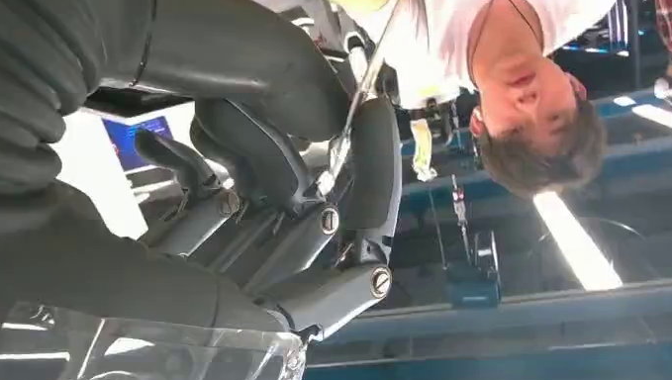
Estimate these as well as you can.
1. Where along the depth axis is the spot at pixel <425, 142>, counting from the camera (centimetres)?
212.6cm, roughly.
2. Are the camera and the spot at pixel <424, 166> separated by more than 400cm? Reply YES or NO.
NO
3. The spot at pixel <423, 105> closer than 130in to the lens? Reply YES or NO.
YES
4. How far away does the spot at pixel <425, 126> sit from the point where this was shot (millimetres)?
2113mm.
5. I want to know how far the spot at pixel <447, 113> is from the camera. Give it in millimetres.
Somewhere near 2277mm.
